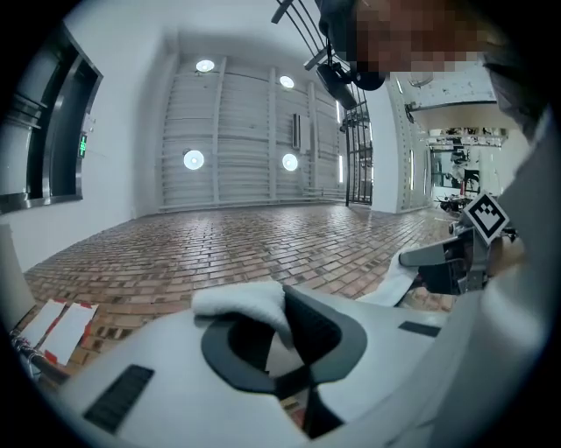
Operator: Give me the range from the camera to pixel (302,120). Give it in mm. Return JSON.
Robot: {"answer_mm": 4457}
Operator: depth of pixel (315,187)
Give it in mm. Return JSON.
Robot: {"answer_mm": 5304}
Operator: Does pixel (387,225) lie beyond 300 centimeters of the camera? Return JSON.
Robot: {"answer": false}
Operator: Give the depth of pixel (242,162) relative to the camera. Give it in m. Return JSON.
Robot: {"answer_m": 4.076}
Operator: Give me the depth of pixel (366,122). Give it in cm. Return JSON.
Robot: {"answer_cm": 295.3}
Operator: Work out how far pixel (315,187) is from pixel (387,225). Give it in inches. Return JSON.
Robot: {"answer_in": 161.2}
